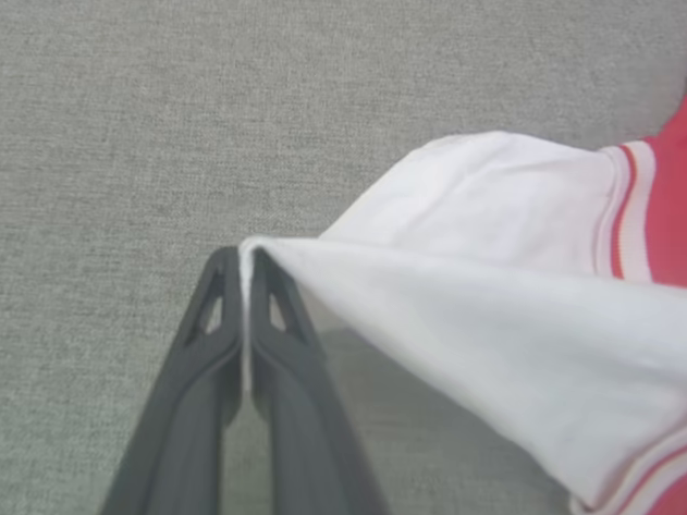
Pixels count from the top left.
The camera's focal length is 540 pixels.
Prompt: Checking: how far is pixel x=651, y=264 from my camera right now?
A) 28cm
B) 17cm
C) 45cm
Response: B) 17cm

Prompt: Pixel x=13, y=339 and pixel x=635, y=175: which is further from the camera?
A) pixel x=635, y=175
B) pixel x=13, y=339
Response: A) pixel x=635, y=175

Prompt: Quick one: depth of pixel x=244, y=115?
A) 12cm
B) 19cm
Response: B) 19cm

